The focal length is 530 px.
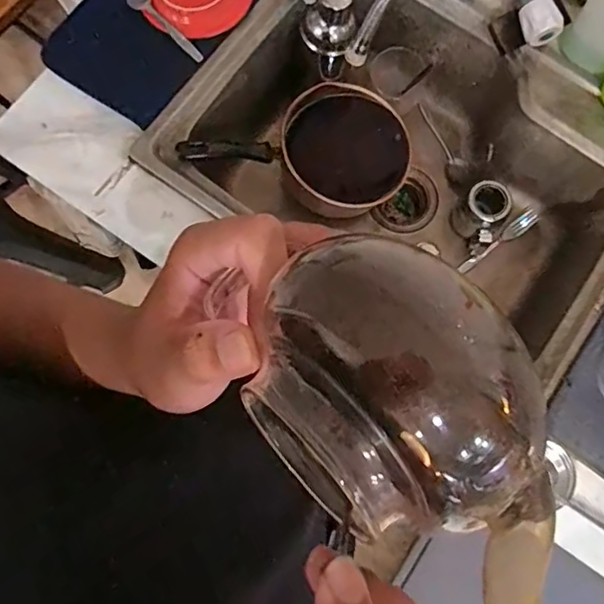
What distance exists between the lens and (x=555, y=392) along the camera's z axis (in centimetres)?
57.4

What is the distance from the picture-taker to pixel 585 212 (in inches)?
27.91

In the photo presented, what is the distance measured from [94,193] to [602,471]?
2.122 ft

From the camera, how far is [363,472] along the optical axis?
0.547 feet

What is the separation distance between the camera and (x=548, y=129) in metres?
0.631

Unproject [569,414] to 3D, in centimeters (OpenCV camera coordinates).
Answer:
(29.1, 12.1, 56.3)

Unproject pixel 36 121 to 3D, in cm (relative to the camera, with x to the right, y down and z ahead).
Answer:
(-31.9, -22.0, 65.4)

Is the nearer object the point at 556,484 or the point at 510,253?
the point at 556,484

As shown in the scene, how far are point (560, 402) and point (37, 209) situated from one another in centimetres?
134.4

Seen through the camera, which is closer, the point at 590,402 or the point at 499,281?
the point at 590,402

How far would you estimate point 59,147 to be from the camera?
2.143 feet

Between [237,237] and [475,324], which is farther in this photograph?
[237,237]

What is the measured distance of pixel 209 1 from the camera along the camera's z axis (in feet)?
2.084

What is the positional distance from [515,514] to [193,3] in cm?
67.8

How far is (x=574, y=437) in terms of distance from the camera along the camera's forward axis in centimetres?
55.4

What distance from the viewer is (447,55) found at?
0.726 meters

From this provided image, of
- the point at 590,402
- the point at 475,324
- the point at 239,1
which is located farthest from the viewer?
the point at 239,1

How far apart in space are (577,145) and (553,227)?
0.522 ft

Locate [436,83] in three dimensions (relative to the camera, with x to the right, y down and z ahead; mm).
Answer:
(205, -333, 765)

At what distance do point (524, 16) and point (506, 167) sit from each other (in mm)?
227

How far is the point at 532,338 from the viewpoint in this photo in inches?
24.86

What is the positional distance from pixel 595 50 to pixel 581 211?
8.61 inches

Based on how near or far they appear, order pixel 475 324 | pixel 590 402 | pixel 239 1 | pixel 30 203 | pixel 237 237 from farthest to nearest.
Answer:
pixel 30 203
pixel 239 1
pixel 590 402
pixel 237 237
pixel 475 324
